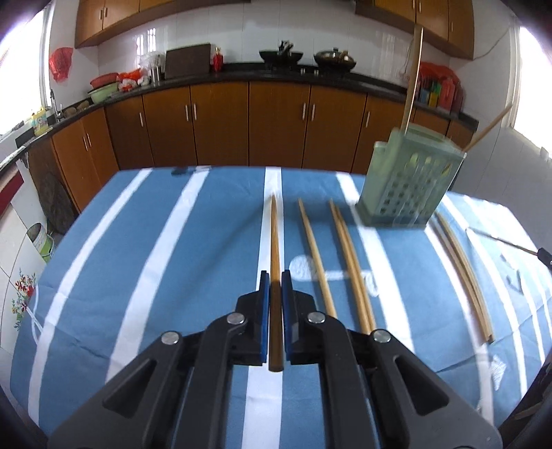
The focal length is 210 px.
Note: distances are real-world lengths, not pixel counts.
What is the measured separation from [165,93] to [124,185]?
112.5 centimetres

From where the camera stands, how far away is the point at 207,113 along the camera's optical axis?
45.71 inches

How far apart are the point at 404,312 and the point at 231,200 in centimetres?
26.7

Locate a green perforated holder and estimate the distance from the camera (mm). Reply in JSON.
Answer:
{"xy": [404, 187], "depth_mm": 231}

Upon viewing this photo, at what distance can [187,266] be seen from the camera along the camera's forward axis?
212 mm

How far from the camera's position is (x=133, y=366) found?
0.04m

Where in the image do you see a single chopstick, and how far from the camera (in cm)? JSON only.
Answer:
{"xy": [316, 256], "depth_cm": 22.9}

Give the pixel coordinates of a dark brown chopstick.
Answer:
(275,238)

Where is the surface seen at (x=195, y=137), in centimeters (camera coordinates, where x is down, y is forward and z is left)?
(-59.0, 126.9, 53.8)

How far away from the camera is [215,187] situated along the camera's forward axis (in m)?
0.33

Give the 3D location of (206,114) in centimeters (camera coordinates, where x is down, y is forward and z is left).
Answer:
(-70.5, 116.7, 43.8)

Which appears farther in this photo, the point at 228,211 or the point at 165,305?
the point at 228,211

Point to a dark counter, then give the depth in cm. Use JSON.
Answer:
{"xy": [276, 78], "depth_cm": 102.8}

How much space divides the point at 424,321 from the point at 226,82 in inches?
53.82

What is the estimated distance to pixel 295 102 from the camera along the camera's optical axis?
1.14m

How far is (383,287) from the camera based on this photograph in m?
0.20

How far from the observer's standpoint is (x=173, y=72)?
1278mm

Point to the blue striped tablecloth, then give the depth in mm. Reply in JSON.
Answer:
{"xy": [138, 259], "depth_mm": 210}

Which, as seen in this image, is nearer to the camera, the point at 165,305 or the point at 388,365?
the point at 388,365

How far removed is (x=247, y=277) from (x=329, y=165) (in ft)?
4.53

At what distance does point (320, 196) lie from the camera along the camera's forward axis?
0.32 m

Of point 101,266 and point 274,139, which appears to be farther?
point 274,139
